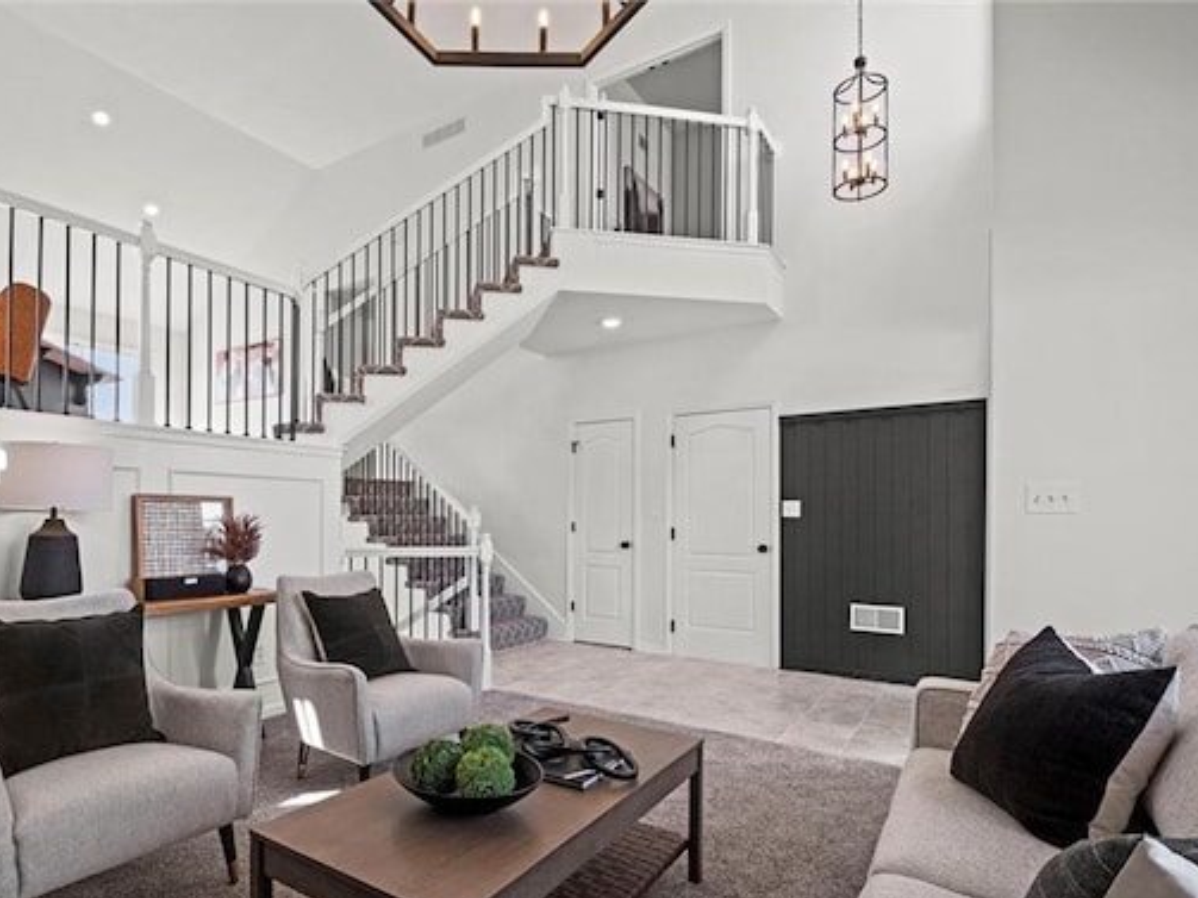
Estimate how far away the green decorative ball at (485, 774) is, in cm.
159.7
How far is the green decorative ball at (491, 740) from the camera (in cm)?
170.2
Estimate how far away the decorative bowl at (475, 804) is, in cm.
160.9
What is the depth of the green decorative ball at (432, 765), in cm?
165.7
